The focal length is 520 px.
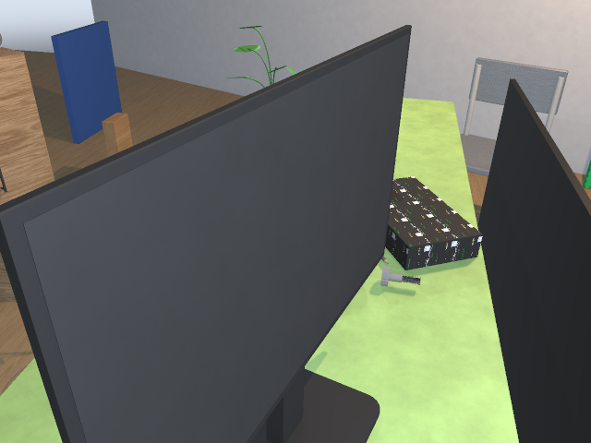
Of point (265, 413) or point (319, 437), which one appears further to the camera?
point (319, 437)

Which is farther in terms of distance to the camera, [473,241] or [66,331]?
[473,241]

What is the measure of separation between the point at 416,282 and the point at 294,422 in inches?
15.64

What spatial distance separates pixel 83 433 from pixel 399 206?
0.928m

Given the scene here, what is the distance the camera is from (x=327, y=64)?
476mm

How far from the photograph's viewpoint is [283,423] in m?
0.647

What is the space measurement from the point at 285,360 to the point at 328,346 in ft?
0.944

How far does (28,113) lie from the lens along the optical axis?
2.202m

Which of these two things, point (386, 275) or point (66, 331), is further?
point (386, 275)

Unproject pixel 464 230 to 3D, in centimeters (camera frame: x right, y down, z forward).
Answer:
(35.3, 1.8, 106.3)

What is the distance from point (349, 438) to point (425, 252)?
1.480 feet

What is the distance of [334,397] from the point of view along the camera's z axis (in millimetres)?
743

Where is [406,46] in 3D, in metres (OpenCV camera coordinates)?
(0.146, -0.229, 0.672)

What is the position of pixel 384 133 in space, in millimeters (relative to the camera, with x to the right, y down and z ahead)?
(119, -117, 682)

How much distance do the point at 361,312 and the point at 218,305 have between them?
0.551m

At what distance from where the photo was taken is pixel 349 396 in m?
0.745

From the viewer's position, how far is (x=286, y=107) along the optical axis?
0.426m

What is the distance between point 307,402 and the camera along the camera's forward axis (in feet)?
2.410

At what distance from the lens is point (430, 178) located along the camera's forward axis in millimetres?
1414

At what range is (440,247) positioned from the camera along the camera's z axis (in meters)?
1.032

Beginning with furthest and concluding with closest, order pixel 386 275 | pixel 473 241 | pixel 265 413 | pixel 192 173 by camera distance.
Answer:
pixel 473 241, pixel 386 275, pixel 265 413, pixel 192 173

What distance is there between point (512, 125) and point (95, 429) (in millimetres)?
1811

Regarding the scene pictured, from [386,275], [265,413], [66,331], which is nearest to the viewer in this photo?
[66,331]
